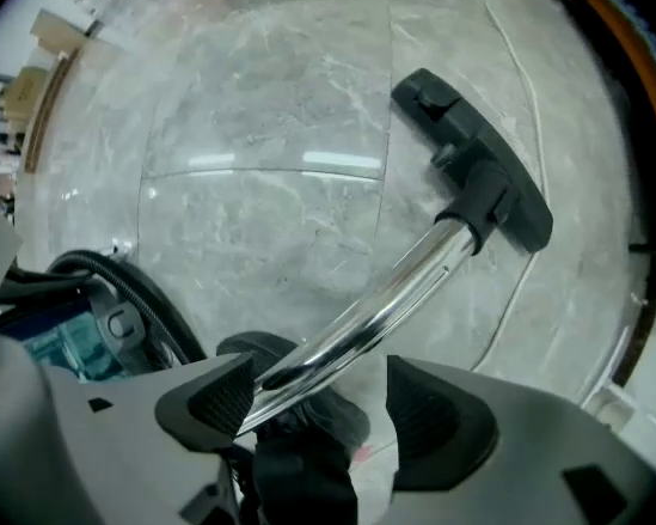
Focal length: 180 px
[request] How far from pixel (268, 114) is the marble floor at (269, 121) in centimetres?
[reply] 1.1 centimeters
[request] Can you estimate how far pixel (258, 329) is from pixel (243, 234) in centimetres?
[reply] 12.5 centimeters
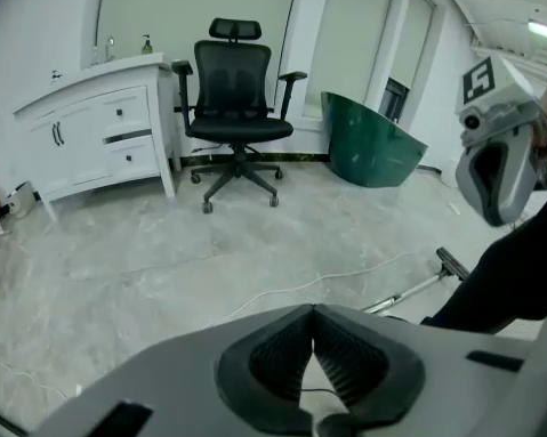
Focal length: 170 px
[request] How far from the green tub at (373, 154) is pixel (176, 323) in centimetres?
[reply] 148.1 centimeters
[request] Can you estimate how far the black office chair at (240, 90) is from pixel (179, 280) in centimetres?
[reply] 115.8 centimeters
